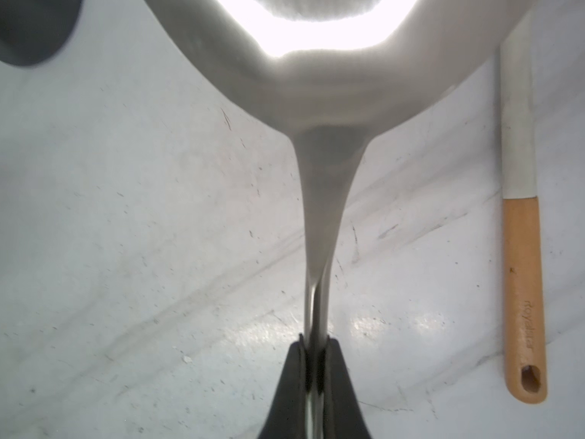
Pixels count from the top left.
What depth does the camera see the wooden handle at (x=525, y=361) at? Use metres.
0.157 metres.
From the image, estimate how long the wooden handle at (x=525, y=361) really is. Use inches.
4.7 inches.
